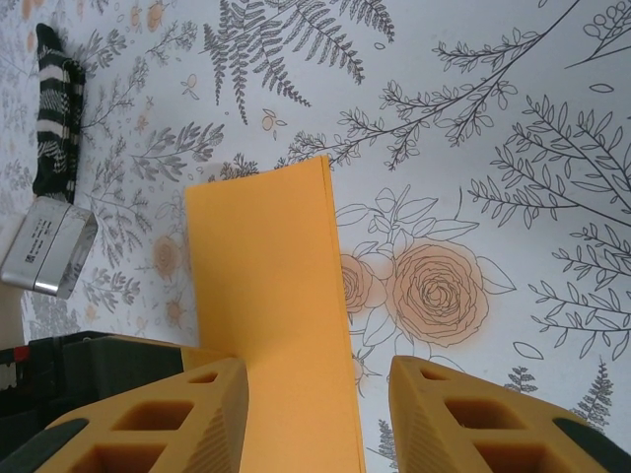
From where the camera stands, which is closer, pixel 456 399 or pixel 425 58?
pixel 456 399

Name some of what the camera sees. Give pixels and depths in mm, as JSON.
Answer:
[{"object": "sock", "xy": [57, 109], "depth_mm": 336}, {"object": "paper", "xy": [266, 286], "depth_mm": 204}]

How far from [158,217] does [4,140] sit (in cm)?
37.8

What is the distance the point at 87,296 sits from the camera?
351 mm

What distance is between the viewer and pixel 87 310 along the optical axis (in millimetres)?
353

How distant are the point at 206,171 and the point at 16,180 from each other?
0.380 meters

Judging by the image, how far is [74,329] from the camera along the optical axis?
0.376 m

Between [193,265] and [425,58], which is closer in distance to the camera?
[425,58]

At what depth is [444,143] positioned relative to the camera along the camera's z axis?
0.142 meters

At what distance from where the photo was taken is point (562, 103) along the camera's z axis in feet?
0.390

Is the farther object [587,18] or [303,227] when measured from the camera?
[303,227]

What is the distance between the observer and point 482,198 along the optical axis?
13.5cm

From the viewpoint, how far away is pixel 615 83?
0.363 ft

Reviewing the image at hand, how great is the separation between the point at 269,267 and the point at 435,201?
0.306 ft

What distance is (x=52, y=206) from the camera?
17.9 cm

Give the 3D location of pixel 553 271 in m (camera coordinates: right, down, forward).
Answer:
(0.075, 0.011, 0.123)

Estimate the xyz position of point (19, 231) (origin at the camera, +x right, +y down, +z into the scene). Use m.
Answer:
(-0.133, -0.002, 0.172)

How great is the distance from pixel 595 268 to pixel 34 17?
52.6 cm
